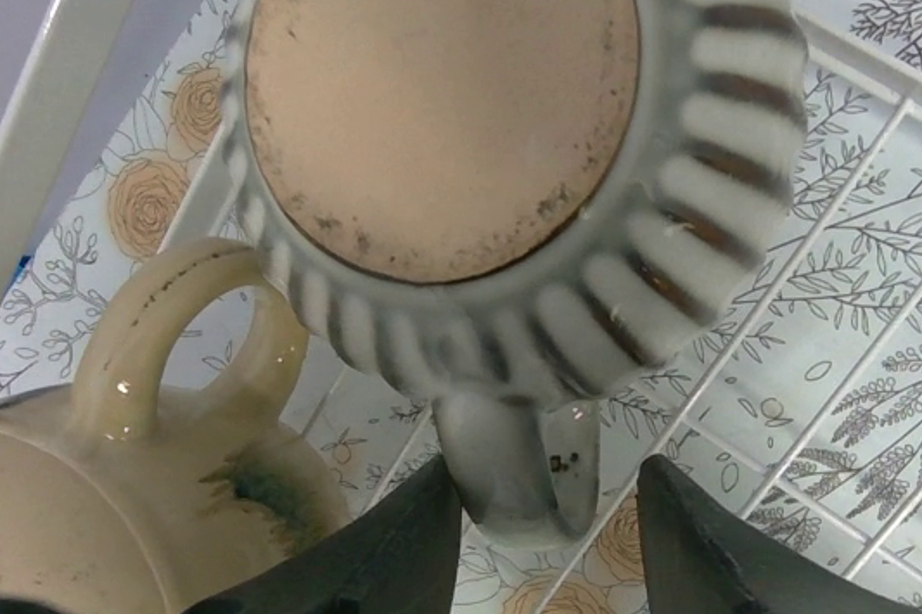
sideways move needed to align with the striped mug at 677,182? right: 0.017 m
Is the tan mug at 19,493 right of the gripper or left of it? left
